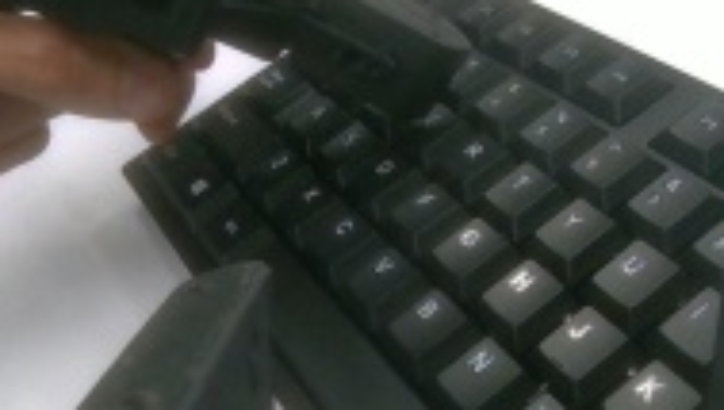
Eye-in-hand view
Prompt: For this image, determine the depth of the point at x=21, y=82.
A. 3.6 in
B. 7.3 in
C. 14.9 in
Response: B.

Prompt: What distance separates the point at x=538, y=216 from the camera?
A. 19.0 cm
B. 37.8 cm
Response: A.

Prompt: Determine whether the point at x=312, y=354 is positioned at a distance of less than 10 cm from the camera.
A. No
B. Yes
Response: A.

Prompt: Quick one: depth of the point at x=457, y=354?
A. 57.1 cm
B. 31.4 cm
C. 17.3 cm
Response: C.

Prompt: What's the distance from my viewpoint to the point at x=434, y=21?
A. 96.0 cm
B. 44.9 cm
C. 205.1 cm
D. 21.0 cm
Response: D.

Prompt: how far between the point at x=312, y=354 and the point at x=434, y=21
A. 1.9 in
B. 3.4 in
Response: B.

